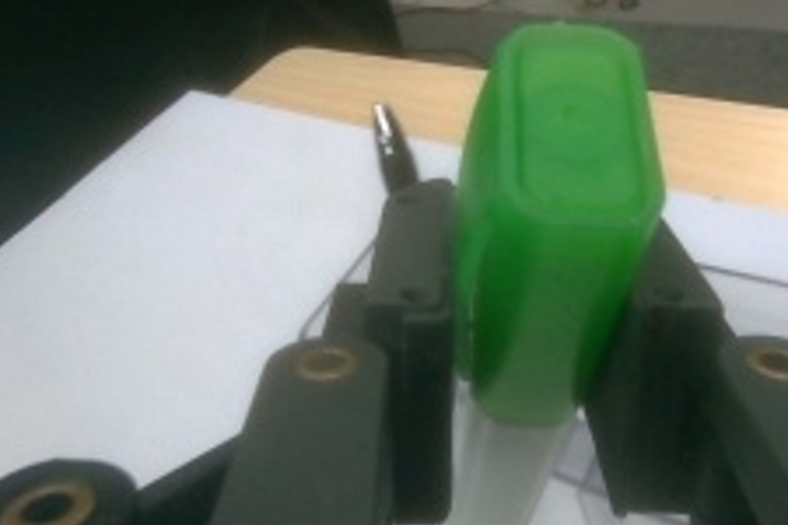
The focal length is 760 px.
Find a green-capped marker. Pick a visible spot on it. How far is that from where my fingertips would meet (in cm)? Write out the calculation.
Where the fingertips would meet: at (503, 248), depth ≈ 11.2 cm
Green-capped marker: at (555, 229), depth ≈ 6.9 cm
Forward = object depth - fingertip depth = 6.9 - 11.2 = -4.3 cm
Right of the fingertips ≈ 0.1 cm
Down from the fingertips ≈ -0.5 cm
Distance = sqrt(forward^2 + right^2 + down^2) = sqrt((-4.3)^2 + 0.1^2 + (-0.5)^2) = 4.3 cm
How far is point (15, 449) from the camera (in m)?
0.348
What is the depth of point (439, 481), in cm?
8.2
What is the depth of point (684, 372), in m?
0.077
